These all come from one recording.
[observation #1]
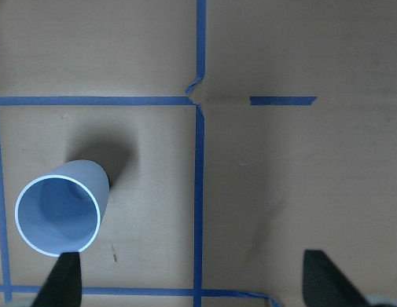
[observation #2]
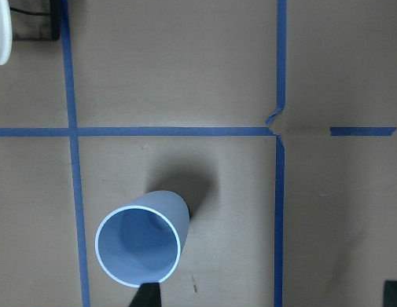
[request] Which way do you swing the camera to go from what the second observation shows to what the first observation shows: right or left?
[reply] right
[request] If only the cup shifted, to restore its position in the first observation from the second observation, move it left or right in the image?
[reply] left
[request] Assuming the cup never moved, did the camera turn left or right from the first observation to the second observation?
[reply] left
